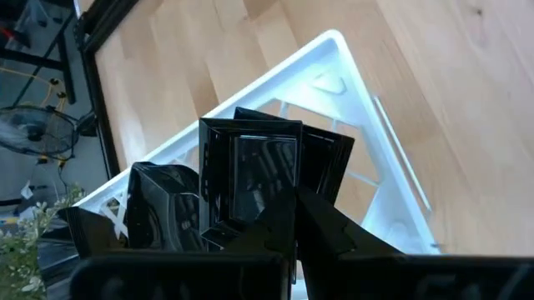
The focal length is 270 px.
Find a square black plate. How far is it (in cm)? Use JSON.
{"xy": [249, 152], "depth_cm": 13.0}
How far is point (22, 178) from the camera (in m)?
3.128
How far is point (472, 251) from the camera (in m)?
0.236
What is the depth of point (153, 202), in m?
0.203
